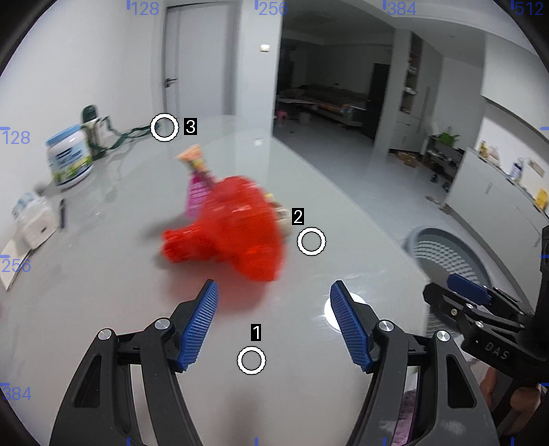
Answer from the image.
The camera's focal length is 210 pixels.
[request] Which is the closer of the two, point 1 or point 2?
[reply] It's point 1.
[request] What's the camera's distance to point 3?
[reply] About 776 millimeters.
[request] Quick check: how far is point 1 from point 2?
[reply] Straight line: 180 millimeters.
